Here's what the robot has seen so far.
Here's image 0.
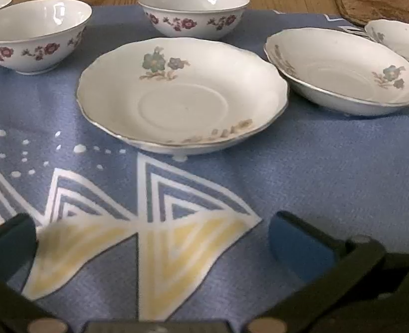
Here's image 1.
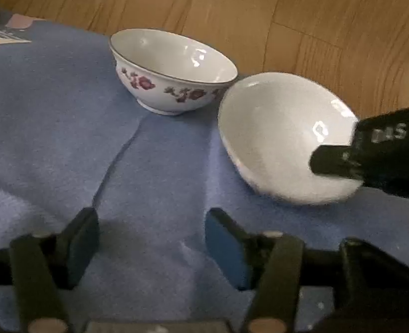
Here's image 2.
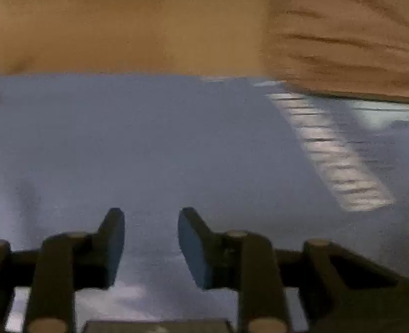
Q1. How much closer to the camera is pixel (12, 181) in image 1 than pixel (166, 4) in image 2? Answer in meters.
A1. 0.229

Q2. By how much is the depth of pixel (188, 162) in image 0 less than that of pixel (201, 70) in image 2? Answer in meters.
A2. 0.253

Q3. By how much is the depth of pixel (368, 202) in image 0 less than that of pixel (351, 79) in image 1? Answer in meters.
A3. 0.224

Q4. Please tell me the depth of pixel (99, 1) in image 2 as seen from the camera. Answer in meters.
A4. 0.361

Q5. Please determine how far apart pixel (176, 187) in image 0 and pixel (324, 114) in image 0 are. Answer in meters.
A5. 0.106

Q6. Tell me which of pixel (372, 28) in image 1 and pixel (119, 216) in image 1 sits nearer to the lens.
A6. pixel (119, 216) in image 1

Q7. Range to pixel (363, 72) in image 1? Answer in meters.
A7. 0.388

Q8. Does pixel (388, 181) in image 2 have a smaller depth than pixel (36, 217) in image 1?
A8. no

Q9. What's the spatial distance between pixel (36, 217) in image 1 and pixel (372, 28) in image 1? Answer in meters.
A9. 0.381

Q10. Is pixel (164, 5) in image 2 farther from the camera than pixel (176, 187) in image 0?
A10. yes

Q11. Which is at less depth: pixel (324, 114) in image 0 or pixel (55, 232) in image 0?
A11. pixel (55, 232) in image 0

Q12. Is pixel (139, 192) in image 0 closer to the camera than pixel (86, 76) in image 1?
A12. yes

